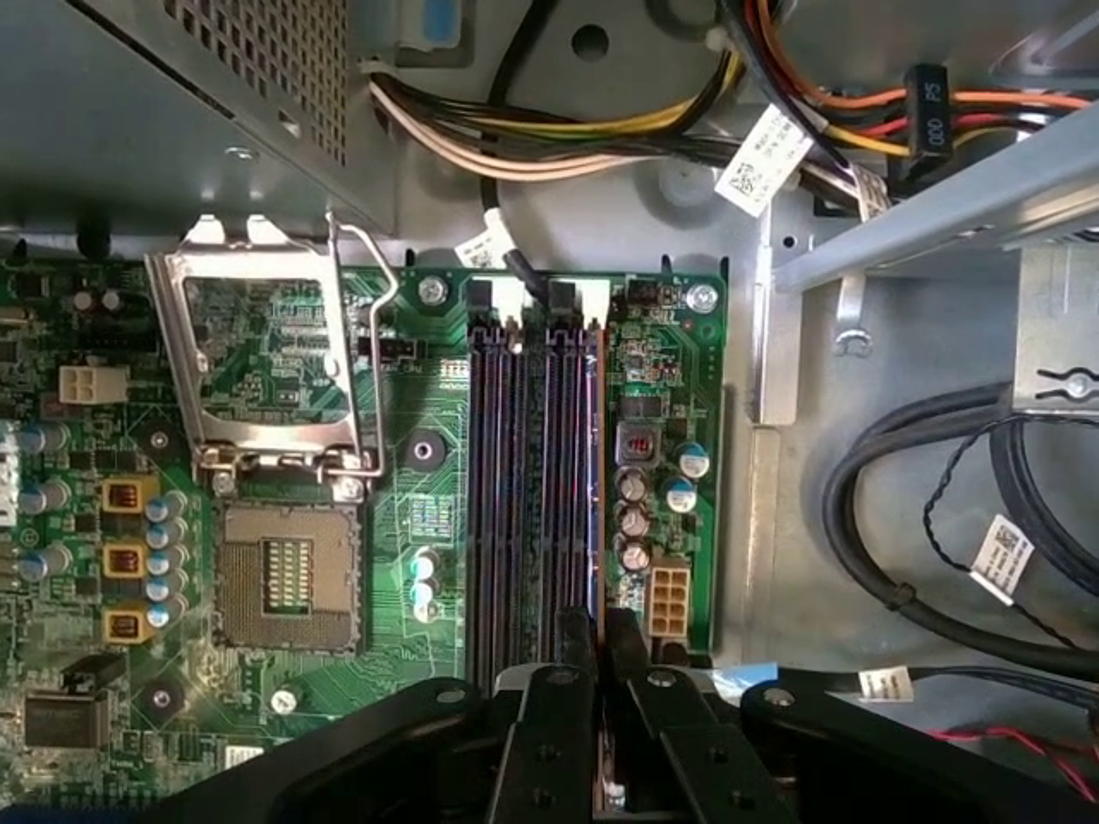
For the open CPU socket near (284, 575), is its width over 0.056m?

No.

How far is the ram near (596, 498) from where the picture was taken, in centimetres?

Estimated at 17cm.

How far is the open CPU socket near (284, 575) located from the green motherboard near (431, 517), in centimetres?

roughly 5cm

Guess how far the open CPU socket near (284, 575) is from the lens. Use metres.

Roughly 0.19m.

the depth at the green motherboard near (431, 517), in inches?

Depth: 7in.

